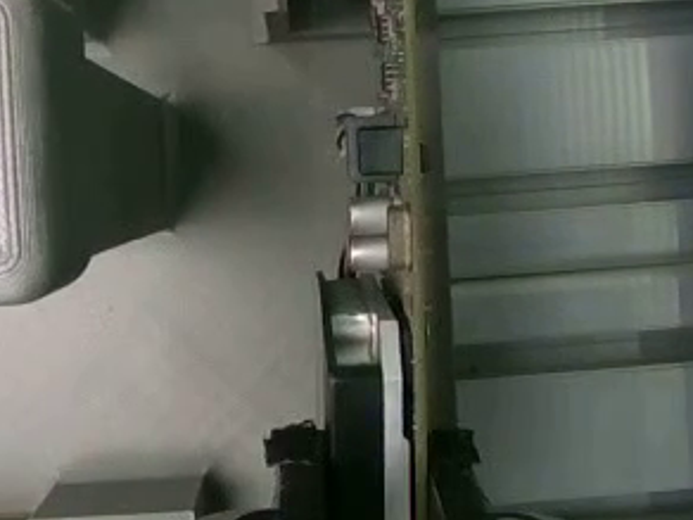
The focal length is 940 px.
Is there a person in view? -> No, nobody
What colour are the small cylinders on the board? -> Shiny silver
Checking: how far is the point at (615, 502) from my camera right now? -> Approx. 23.2 cm
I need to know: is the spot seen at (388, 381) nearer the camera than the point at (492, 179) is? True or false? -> True
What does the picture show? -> A circuit board seen edge-on between dark gripper fingers, with a grey surface on the left and pale panels with darker bars on the right.
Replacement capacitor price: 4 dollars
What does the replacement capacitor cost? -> The replacement capacitor costs 4 dollars.
